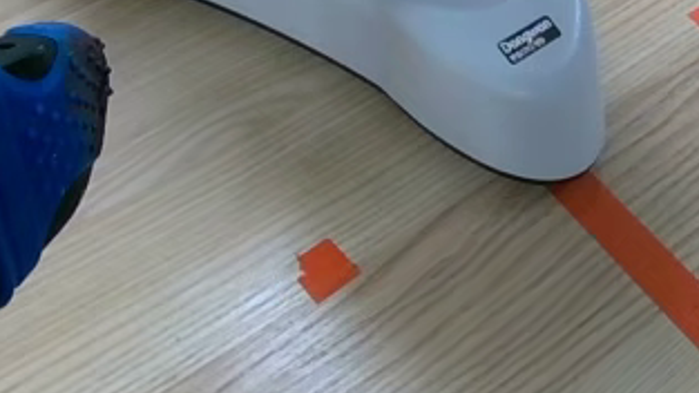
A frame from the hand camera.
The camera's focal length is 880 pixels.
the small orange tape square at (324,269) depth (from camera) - 32.5 centimeters
